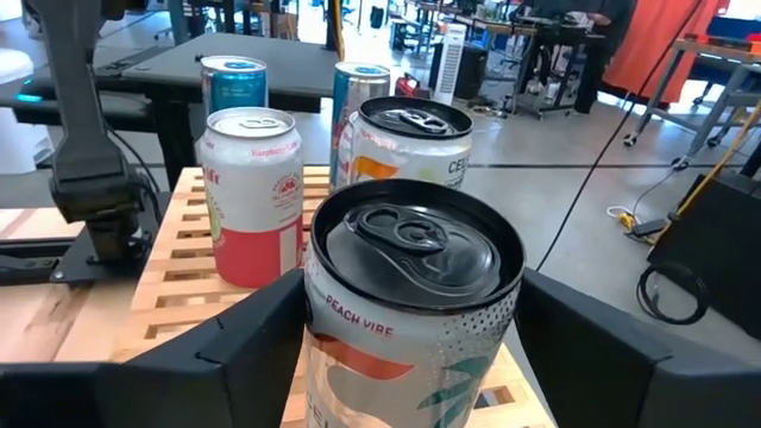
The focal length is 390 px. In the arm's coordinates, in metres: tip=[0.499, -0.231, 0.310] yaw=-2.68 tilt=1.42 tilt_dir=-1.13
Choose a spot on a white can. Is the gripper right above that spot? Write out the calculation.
White can: pixel (410, 142)
Where the gripper would land: (413, 281)
Offset right in the picture: about 0.002 m
Offset up in the picture: about 0.068 m
Picture right, in the arm's axes = (cos(yaw), sin(yaw)) = (cos(-2.68), sin(-2.68)) = (-0.895, -0.445)
Picture up, in the arm's axes = (-sin(yaw), cos(yaw)) = (0.445, -0.895)
Move = offset right * picture right + offset up * picture up = 0.002 * (-0.895, -0.445) + 0.068 * (0.445, -0.895) = (0.028, -0.062) m
Target = tip + move = (0.499, -0.231) + (0.028, -0.062) = (0.527, -0.293) m
Length of the move = sqrt(0.028^2 + (-0.062)^2) = 0.068 m
Lined up (within 0.02 m)? 0.068 >= 0.02, so no
